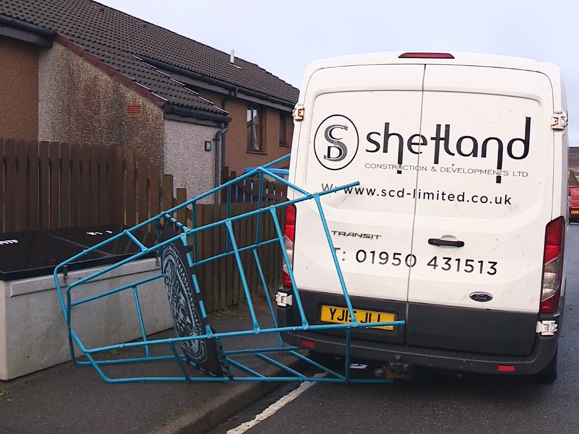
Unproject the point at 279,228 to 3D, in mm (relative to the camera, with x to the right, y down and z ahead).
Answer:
(-73, 83, 4824)

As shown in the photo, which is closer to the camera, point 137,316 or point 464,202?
point 464,202

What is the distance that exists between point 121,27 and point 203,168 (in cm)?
782

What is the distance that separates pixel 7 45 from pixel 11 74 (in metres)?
0.52

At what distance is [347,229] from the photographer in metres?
4.98

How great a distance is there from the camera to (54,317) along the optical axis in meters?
5.54

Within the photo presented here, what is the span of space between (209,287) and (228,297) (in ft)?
1.62

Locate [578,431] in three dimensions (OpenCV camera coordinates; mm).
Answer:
(1954, 1450, 4582)

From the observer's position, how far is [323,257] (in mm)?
5050

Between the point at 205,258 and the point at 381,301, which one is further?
the point at 205,258

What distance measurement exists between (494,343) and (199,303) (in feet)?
6.69

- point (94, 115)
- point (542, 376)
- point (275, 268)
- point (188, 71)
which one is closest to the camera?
point (542, 376)

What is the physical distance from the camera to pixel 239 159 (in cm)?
1933

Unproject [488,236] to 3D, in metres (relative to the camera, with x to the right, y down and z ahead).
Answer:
(1.36, 0.13, 4.65)

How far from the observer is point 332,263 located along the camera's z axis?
16.4ft

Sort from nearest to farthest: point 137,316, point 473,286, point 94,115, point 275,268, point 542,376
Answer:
point 473,286
point 542,376
point 137,316
point 275,268
point 94,115

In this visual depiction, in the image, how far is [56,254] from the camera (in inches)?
232

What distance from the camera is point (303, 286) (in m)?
5.12

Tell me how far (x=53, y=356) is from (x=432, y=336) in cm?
302

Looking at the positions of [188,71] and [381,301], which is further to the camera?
[188,71]

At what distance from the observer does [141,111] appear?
11861mm

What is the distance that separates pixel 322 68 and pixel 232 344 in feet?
9.37

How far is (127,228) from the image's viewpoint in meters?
7.21
